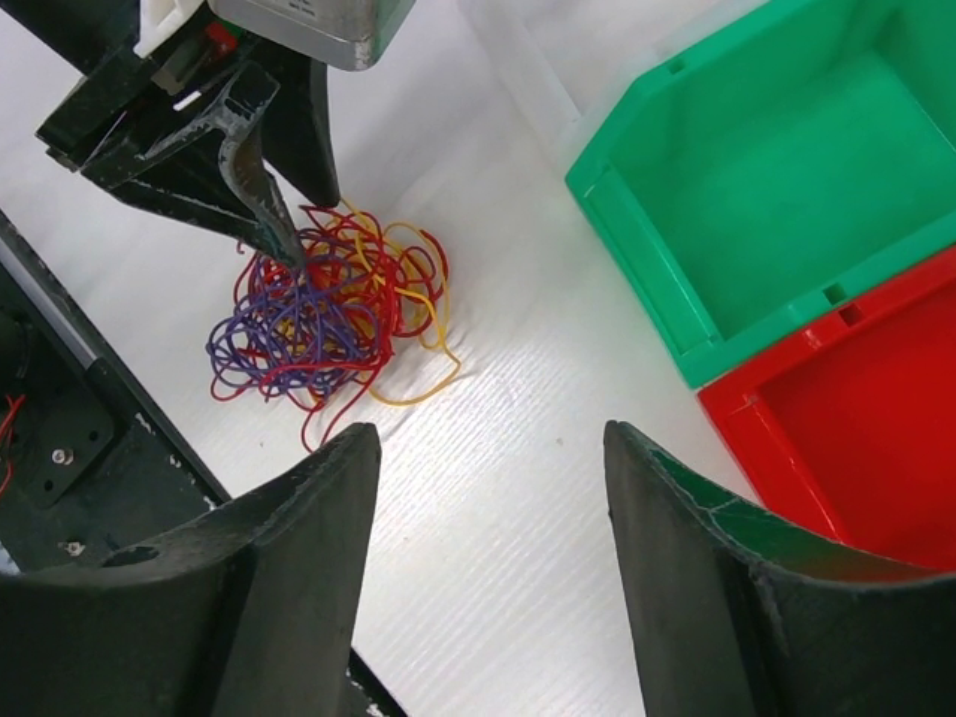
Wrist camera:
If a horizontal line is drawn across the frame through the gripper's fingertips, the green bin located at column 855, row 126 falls above it.
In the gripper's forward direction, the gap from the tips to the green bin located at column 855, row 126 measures 21.0 cm.
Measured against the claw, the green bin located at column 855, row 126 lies right.
